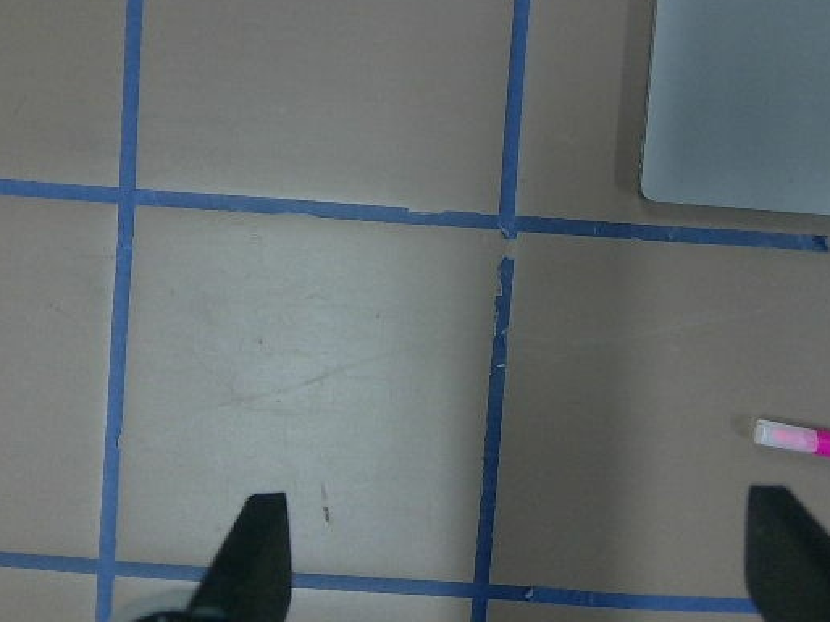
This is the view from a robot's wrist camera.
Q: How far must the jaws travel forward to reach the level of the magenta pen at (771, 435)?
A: 305 mm
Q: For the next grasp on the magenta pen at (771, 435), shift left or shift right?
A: right
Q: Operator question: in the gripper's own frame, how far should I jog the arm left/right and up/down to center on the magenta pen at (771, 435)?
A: right by 188 mm, down by 102 mm
